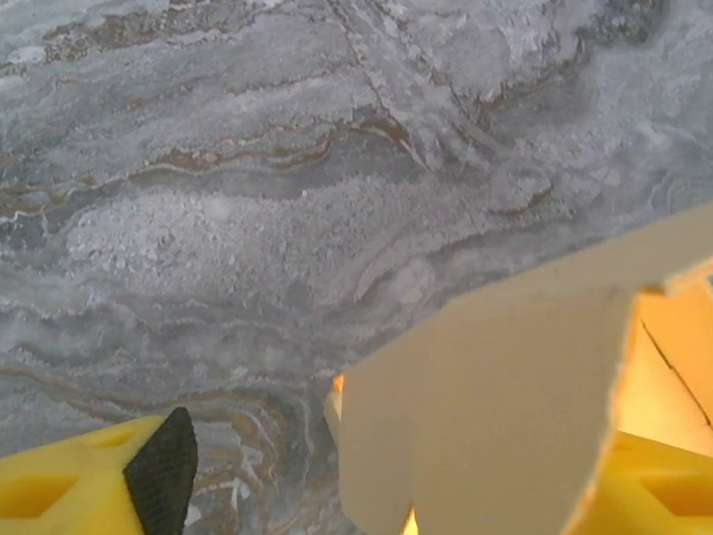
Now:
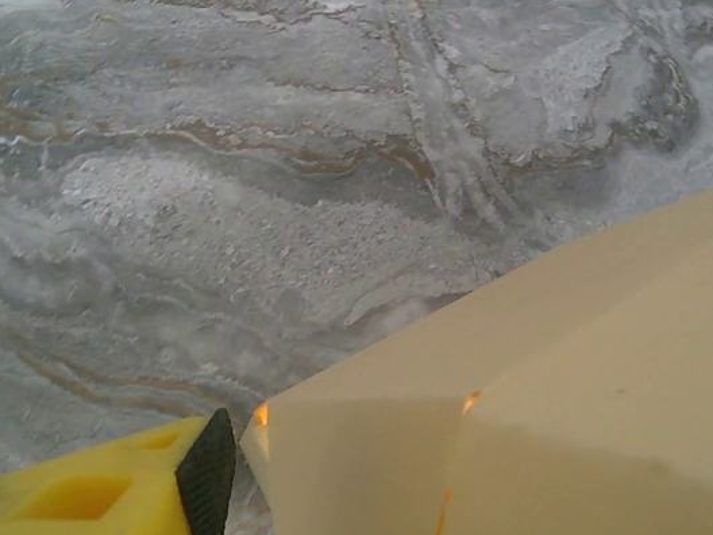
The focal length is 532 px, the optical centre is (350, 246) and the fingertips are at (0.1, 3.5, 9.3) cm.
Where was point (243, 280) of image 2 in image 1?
[251, 284]
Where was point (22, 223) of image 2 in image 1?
[41, 288]
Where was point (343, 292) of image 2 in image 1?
[346, 270]
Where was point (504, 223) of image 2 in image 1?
[488, 161]
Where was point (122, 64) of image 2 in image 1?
[90, 118]
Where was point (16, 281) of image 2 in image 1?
[50, 340]
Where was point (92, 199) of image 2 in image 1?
[96, 249]
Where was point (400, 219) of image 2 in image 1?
[384, 187]
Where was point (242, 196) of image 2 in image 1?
[230, 208]
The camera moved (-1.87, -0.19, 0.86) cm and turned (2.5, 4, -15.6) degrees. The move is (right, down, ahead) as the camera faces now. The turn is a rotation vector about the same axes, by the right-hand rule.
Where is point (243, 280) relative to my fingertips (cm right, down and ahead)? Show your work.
Same point in image 1: (251, 284)
Lens distortion: small
Without the rotation = (251, 284) rotated by (-2.5, -4, 15.6) degrees = (202, 274)
Disparity in x = 202 - 243 = -41 px
Pixels from centre = 202 - 350 = -148 px
Depth = (focal length · move right - pixels from centre · move ahead) / disparity = (532 · (-1.87) - (-148) · 0.86) / (-41) = (-994.84 - (-127.28)) / (-41) = -867.56 / (-41) = 21.2 cm
Right of the camera = (x - centre x) · depth / focal length = (243 - 350) · 21.2 / 532 = -4.3 cm
Down from the camera = (y - centre y) · depth / focal length = (280 - 246) · 21.2 / 532 = 1.4 cm
Offset = (right, down, depth) - fingertips = (-4.3, 1.4, 21.2) - (0.1, 3.5, 9.3) = (-4.4, -2.1, 11.9) cm
If I closed now, would that point be between the fingertips? no
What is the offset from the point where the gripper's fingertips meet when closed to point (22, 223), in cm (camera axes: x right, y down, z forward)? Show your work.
Same point in image 1: (41, 288)
Lens distortion: small
Without the rotation = (41, 288) rotated by (-2.5, -4, 15.6) degrees = (-14, 220)
Disparity in x = -14 - 22 = -36 px
Pixels from centre = -14 - 350 = -364 px
Depth = (focal length · move right - pixels from centre · move ahead) / disparity = (532 · (-1.87) - (-364) · 0.86) / (-36) = (-994.84 - (-313.04)) / (-36) = -681.8 / (-36) = 18.9 cm
Right of the camera = (x - centre x) · depth / focal length = (22 - 350) · 18.9 / 532 = -11.7 cm
Down from the camera = (y - centre y) · depth / focal length = (223 - 246) · 18.9 / 532 = -0.8 cm
Offset = (right, down, depth) - fingertips = (-11.7, -0.8, 18.9) - (0.1, 3.5, 9.3) = (-11.8, -4.3, 9.6) cm
If I closed now, would that point be between the fingertips? no
